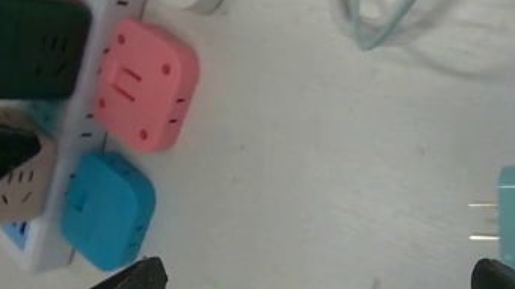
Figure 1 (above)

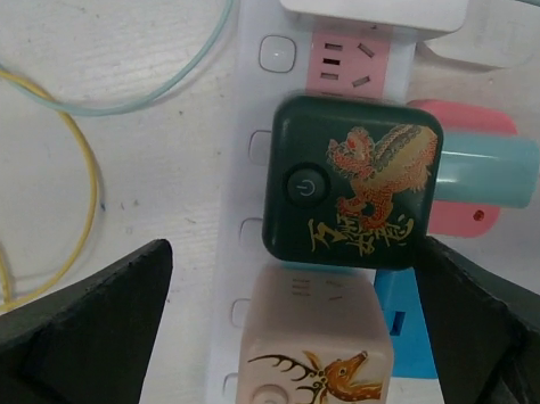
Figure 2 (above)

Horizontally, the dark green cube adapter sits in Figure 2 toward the right.
